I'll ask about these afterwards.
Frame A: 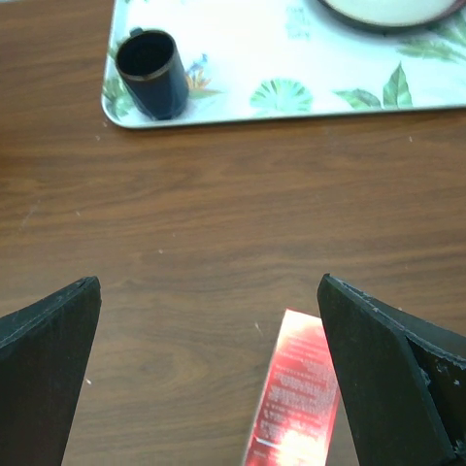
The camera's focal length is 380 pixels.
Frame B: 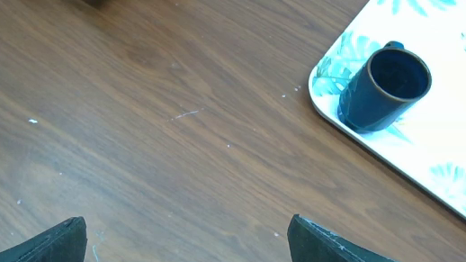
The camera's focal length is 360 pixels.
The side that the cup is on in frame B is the right.
